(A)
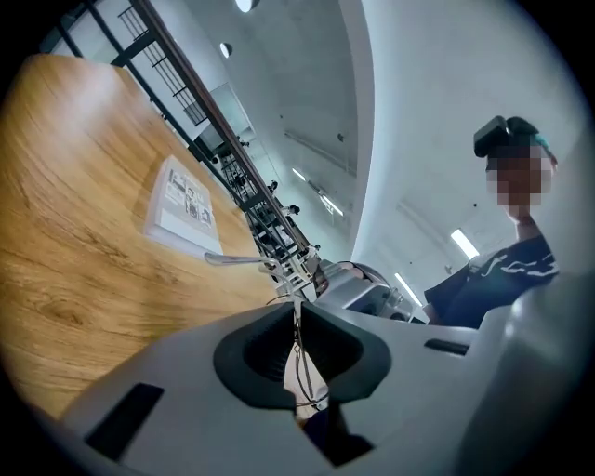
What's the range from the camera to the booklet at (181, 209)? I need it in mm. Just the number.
233
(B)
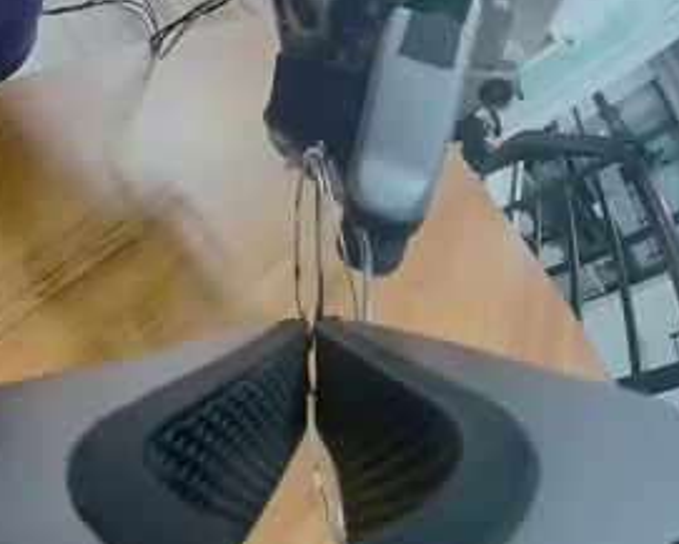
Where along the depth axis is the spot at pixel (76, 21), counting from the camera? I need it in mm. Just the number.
922
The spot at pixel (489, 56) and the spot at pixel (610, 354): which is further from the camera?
spot at pixel (610, 354)
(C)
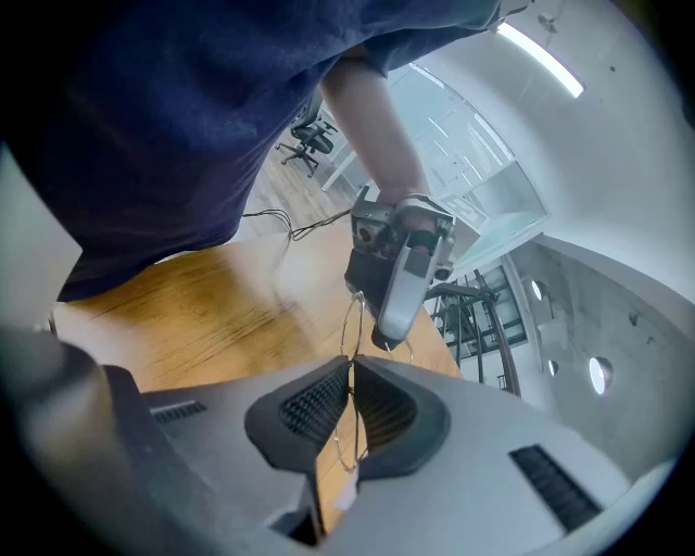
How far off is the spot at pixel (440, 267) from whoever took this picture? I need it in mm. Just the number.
185
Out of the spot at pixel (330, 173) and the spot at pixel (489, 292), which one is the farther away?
spot at pixel (330, 173)
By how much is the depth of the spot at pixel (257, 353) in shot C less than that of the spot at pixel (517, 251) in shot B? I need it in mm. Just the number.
414
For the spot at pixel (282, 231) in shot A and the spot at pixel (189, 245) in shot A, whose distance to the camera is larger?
spot at pixel (282, 231) in shot A
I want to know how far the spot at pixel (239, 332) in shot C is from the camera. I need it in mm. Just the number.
187
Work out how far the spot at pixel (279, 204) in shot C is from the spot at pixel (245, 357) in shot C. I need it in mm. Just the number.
1591
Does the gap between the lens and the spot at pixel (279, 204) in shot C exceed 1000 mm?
yep
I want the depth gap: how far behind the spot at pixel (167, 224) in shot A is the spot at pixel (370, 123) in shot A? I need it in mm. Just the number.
824
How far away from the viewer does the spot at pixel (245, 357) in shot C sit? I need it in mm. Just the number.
178
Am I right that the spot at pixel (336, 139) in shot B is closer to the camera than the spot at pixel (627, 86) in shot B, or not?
yep
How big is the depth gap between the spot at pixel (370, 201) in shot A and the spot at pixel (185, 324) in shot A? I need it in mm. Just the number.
1888
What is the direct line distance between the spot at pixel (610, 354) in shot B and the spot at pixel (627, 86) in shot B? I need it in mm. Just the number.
3914
